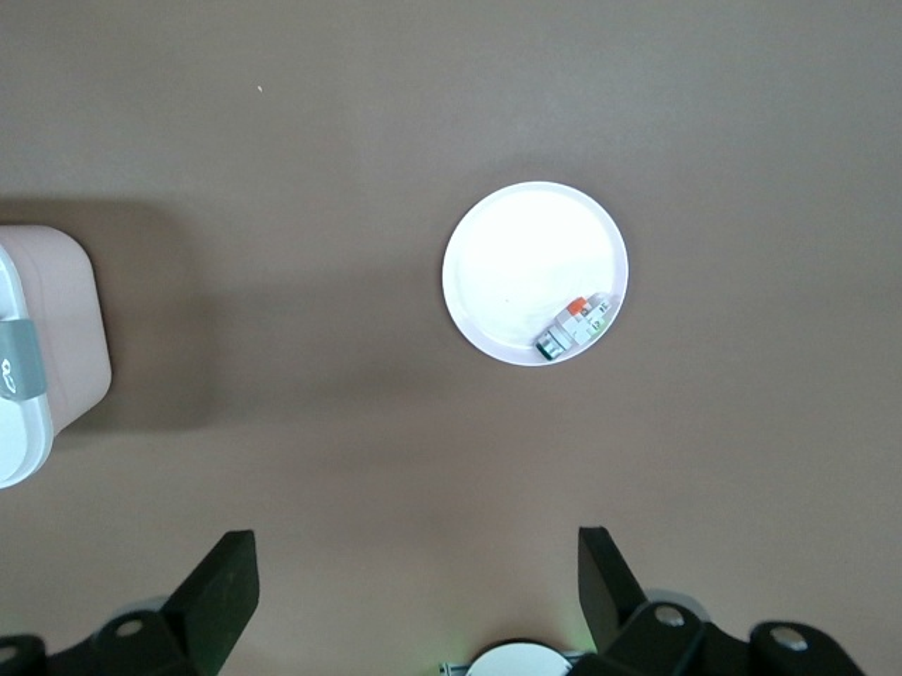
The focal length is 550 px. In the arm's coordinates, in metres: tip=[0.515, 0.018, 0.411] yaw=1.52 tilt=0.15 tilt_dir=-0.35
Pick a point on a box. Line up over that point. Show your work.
Box: at (35, 366)
Going straight down, the gripper lands at: (456, 297)
Gap right in the picture ≈ -0.335 m
Gap up in the picture ≈ -0.028 m
Picture right, in the arm's axes = (cos(yaw), sin(yaw)) = (cos(1.52), sin(1.52)) = (0.051, 0.999)
Picture up, in the arm's axes = (-sin(yaw), cos(yaw)) = (-0.999, 0.051)
Move = gap right × picture right + gap up × picture up = -0.335 × (0.051, 0.999) + (-0.028) × (-0.999, 0.051) = (0.011, -0.336) m
Goal = tip + move = (0.515, 0.018) + (0.011, -0.336) = (0.526, -0.318) m
Length of the move = √(0.011² + (-0.336)²) = 0.336 m
Lined up before moving (within 0.02 m)? 0.336 ≥ 0.02, so no
